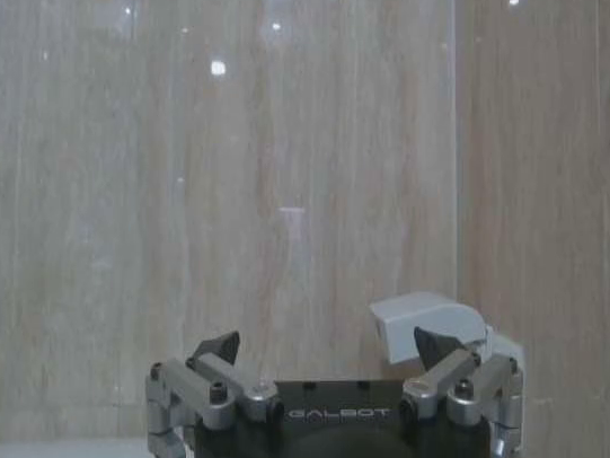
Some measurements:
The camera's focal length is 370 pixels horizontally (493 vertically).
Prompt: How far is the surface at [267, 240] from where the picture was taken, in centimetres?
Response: 49.9 centimetres.

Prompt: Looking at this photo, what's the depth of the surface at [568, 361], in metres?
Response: 0.306 metres.

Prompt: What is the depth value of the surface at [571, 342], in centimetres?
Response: 30.5 centimetres.

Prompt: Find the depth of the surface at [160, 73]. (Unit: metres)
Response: 0.507 metres.

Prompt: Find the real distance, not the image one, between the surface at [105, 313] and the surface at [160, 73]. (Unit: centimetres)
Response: 25.2 centimetres.

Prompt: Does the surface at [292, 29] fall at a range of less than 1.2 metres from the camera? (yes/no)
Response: Yes.

